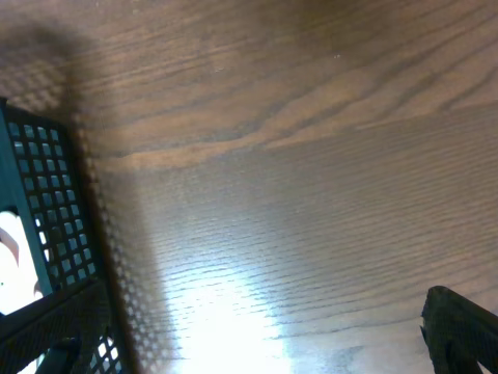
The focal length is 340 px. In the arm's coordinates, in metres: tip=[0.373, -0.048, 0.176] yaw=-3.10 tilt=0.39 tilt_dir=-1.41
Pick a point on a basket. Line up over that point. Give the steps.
Basket: pixel (15, 175)
Where the gripper would land: (274, 217)
Offset right in the picture ≈ -0.156 m
Offset up in the picture ≈ 0.035 m
Picture right, in the arm's axes = (cos(yaw), sin(yaw)) = (cos(-3.10), sin(-3.10)) = (-0.999, -0.042)
Picture up, in the arm's axes = (-sin(yaw), cos(yaw)) = (0.042, -0.999)
Move = offset right × picture right + offset up × picture up = -0.156 × (-0.999, -0.042) + 0.035 × (0.042, -0.999) = (0.157, -0.028) m
Target = tip + move = (0.373, -0.048) + (0.157, -0.028) = (0.530, -0.076) m
Distance to move = √(0.157² + (-0.028)²) = 0.159 m
Already lined up (within 0.02 m)? 0.159 ≥ 0.02, so no
